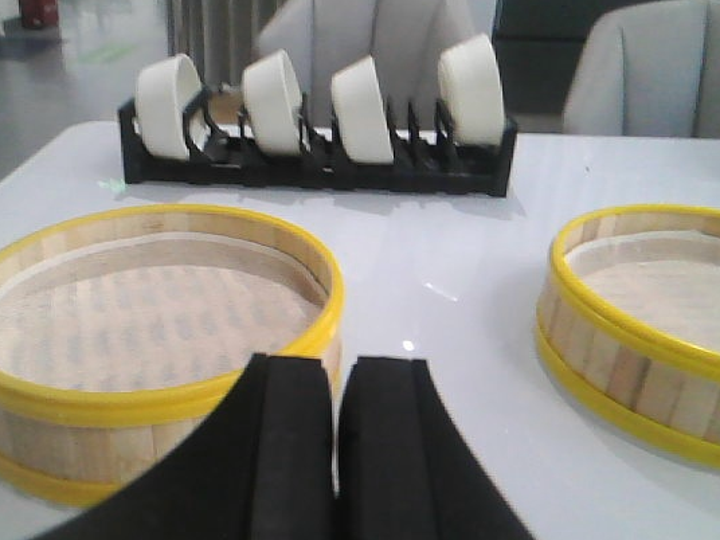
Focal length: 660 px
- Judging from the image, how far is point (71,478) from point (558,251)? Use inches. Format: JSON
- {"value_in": 12.6}
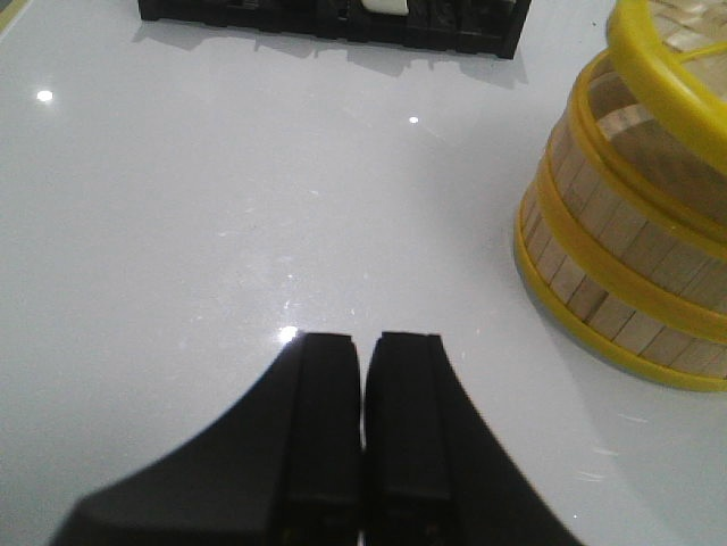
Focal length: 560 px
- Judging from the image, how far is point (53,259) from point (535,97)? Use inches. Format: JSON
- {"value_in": 18.3}
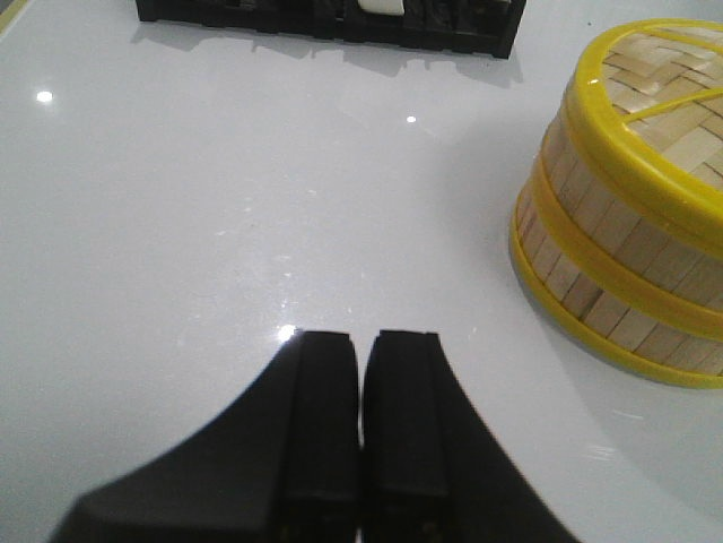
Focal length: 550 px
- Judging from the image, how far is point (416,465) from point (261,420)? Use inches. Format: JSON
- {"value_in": 0.9}
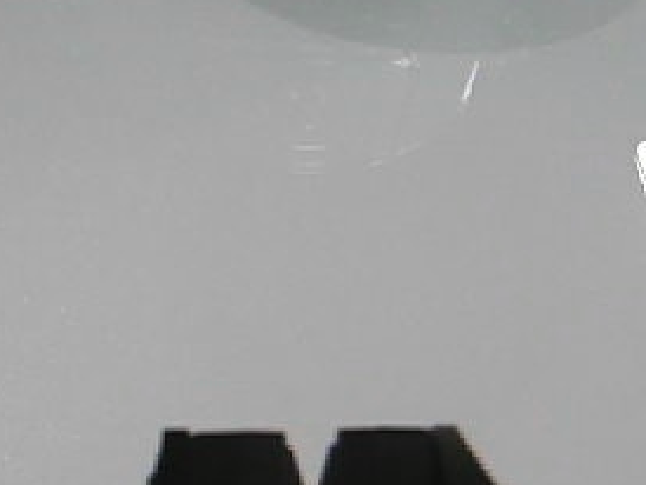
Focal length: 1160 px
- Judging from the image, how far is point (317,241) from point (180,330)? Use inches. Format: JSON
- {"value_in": 2.5}
